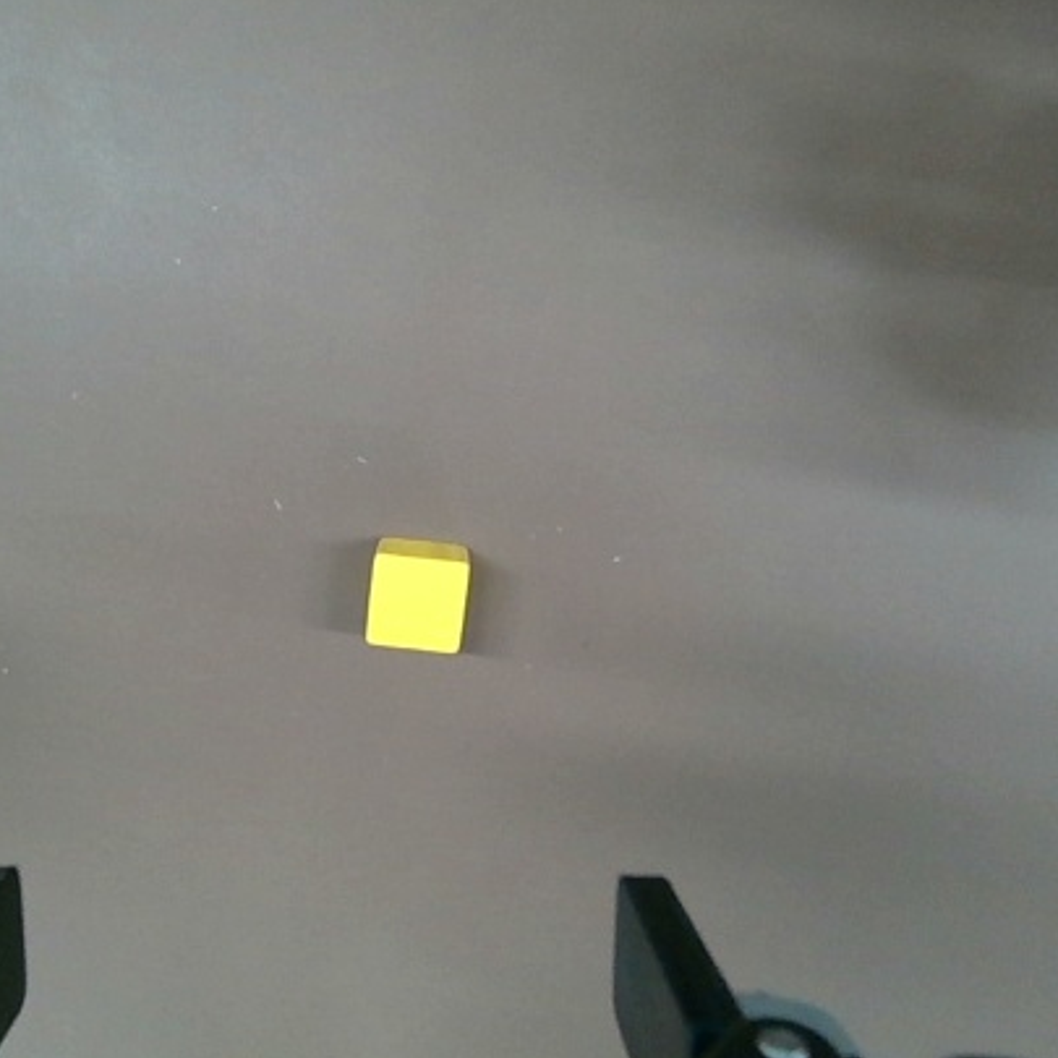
Query: At what distance from the camera does the block appear?
A. 52.7 cm B. 115.6 cm C. 253.5 cm D. 556.0 cm
Result: A
Query: Give your best guess for how wide the block is.
A. 2.6 cm B. 1.3 cm C. 5.2 cm
Result: C
